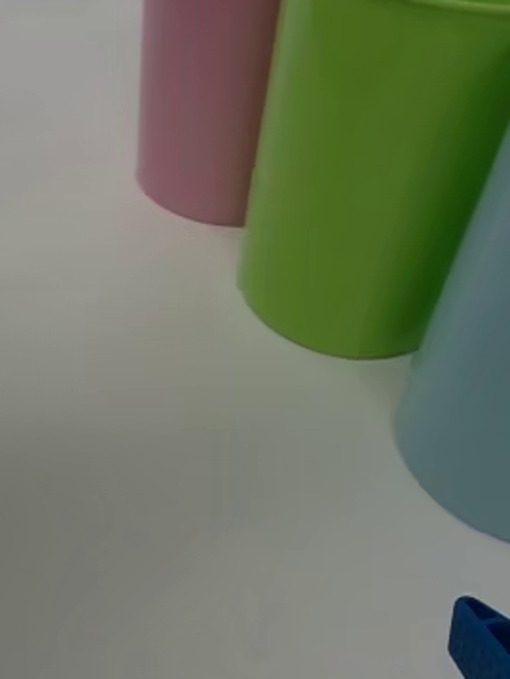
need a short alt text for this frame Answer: Colorful cylindrical containers lined up on a plain pale surface, seen from a wrist camera.
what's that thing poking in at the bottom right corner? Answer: It's a dark blue piece with an angular shape, likely the tip of the gripper.
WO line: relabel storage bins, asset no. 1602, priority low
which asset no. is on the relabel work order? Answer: The asset number is 1602.
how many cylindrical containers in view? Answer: Three
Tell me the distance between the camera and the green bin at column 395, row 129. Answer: I'd estimate 404 mm.
